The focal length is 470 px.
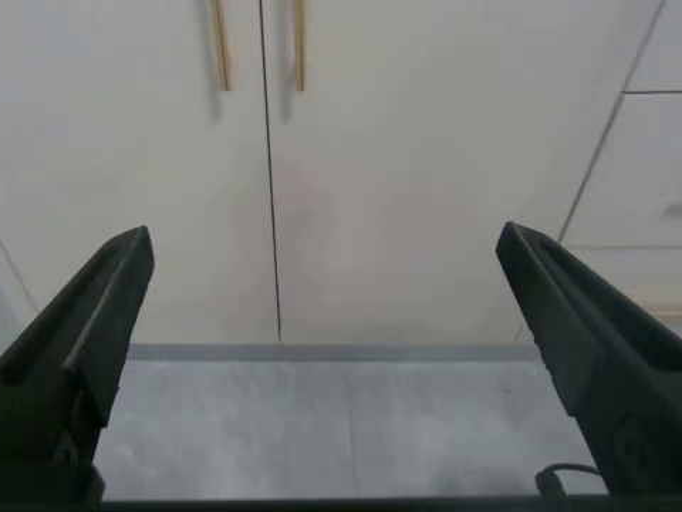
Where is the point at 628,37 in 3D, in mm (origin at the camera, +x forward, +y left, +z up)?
(517, -298, 227)

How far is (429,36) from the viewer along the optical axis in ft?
1.618

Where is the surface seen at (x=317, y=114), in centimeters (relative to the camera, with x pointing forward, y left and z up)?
(53.4, 2.9, 16.2)

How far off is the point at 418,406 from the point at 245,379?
1.048ft

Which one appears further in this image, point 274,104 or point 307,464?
point 307,464

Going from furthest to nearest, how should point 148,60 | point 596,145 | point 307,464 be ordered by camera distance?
point 307,464 → point 596,145 → point 148,60

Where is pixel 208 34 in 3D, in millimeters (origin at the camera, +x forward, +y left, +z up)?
(469, 138, 228)

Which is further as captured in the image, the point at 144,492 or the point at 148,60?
the point at 144,492

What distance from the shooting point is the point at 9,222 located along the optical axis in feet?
1.919

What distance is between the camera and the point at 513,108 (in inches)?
21.79

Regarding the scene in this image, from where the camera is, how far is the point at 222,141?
54.4 cm

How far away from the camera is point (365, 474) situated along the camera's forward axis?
2.419ft

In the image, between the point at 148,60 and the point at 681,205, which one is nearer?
the point at 148,60

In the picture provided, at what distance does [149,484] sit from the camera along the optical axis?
2.289 ft

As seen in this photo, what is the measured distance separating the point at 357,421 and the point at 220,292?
1.091 ft

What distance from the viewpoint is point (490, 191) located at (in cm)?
62.4

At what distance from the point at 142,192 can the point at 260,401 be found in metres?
0.439

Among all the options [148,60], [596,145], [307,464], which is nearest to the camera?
[148,60]

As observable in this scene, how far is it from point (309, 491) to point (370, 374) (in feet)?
0.800

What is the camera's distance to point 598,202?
650 millimetres

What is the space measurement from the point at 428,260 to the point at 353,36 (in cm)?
33.3

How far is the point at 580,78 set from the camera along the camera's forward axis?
539mm

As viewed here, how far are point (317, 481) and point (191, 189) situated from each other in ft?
1.597
